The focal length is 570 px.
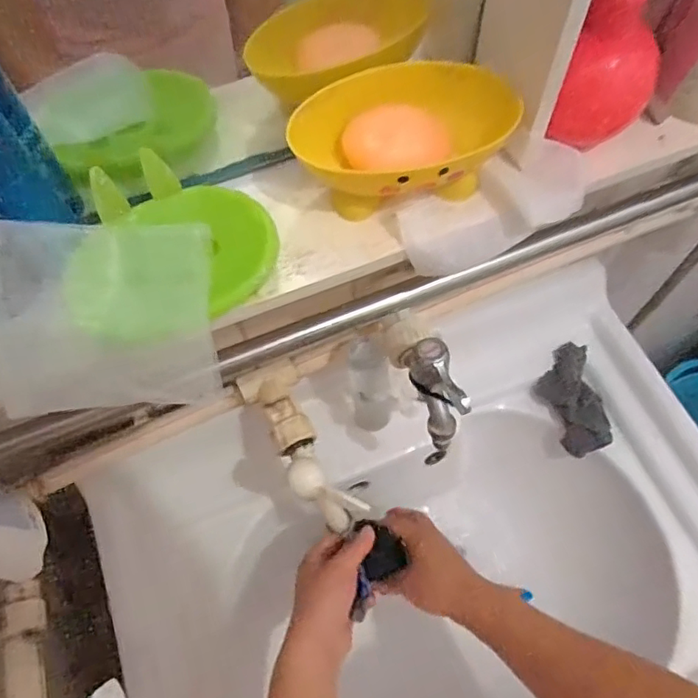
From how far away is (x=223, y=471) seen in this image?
1.883 ft

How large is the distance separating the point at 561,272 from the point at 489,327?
108 mm

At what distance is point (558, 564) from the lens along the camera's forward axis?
25.66 inches

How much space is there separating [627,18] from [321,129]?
168mm

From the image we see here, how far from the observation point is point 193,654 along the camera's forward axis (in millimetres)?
497

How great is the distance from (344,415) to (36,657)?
1.120ft

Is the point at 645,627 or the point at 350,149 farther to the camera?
the point at 645,627

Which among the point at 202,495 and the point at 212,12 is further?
the point at 212,12

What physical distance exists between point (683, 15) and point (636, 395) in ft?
1.32

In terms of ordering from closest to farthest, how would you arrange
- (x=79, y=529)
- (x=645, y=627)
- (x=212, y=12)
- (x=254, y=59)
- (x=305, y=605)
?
(x=254, y=59)
(x=305, y=605)
(x=79, y=529)
(x=645, y=627)
(x=212, y=12)

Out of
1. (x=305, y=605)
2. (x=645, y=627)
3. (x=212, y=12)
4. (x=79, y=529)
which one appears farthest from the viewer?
(x=212, y=12)

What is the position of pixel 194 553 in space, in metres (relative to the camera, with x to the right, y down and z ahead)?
(-0.145, 0.191, 0.532)

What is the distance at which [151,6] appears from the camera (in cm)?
72.4

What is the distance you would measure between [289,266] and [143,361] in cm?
9.3

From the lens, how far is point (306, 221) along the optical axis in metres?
0.33

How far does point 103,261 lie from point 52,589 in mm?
339

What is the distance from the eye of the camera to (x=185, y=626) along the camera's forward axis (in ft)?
1.66

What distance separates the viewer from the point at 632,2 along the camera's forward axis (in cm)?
28.5

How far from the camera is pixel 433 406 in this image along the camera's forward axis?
1.453 feet

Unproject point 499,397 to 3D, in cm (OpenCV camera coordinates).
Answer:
(17.7, 5.8, 66.7)

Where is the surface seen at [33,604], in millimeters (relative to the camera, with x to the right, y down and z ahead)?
(-251, 204, 452)

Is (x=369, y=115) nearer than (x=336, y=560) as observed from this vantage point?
Yes

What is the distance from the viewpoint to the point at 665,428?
0.60 metres
